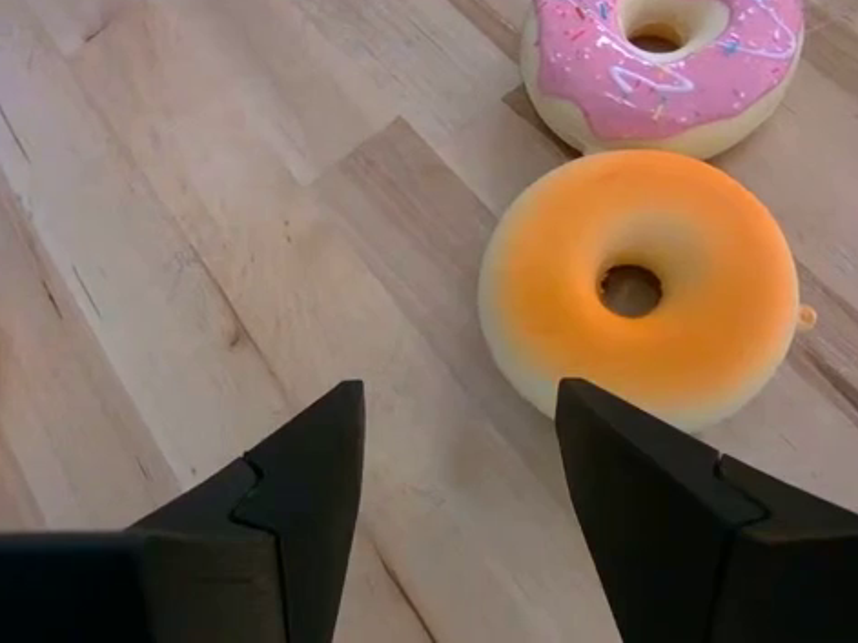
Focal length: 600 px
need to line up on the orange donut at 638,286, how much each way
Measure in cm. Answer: 5.4 cm to the right; 0.1 cm up
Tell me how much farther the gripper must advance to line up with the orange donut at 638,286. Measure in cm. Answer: 7.0 cm
